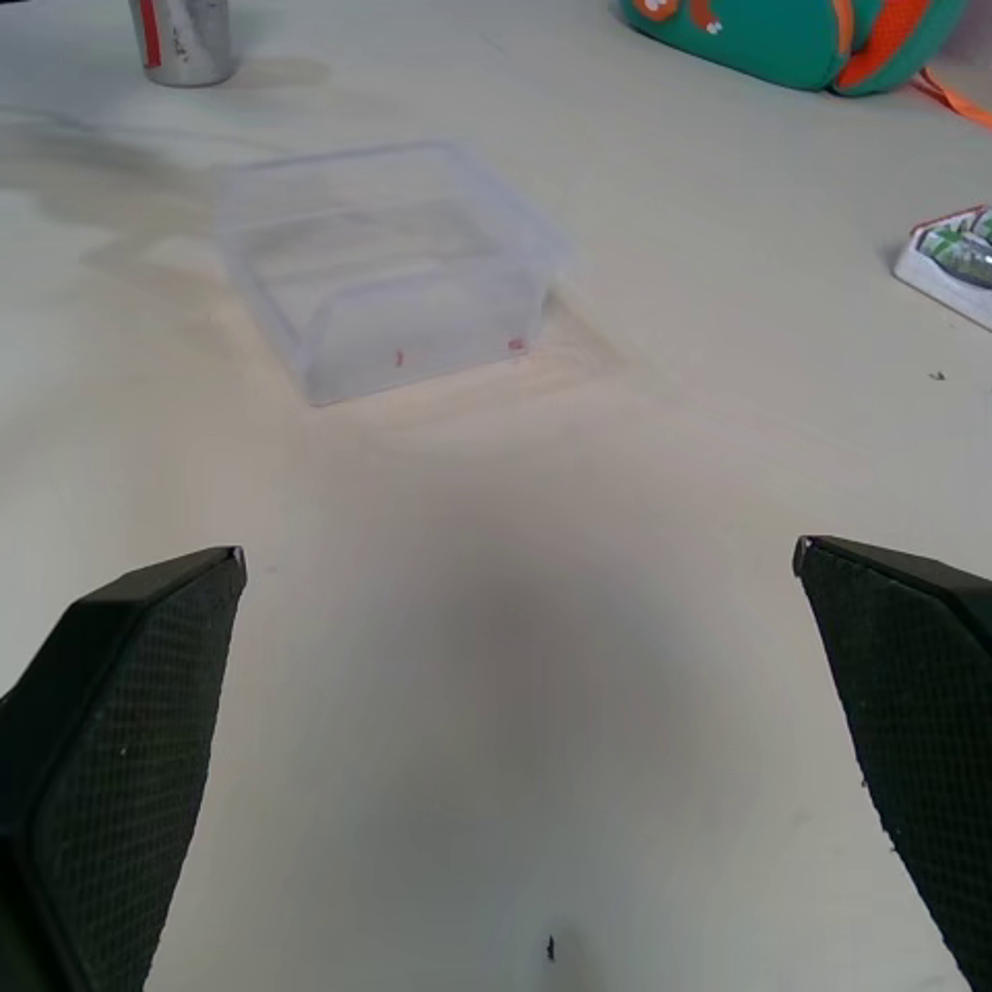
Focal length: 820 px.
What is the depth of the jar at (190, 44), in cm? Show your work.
Real span: about 5.1 cm
Edge pixels: (139, 44), (232, 44)
Span in the image = 232 - 139 = 93 px
Distance = focal length * real span / span in the image = 820 * 5.1 / 93 = 45.0 cm
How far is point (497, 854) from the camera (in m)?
0.171
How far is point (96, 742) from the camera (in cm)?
6.3
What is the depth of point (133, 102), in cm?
44.5
